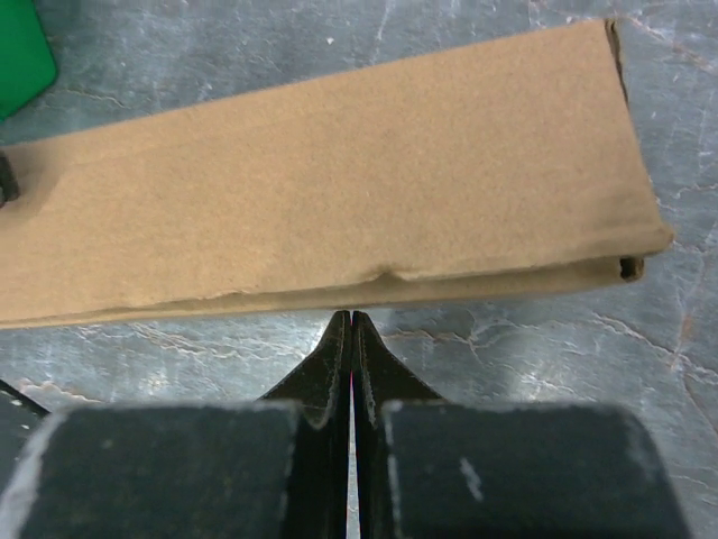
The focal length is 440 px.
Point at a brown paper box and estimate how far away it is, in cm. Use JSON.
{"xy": [475, 171], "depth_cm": 8.1}
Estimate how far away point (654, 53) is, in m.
0.163
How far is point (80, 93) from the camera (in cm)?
23.8
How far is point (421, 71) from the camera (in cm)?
9.0
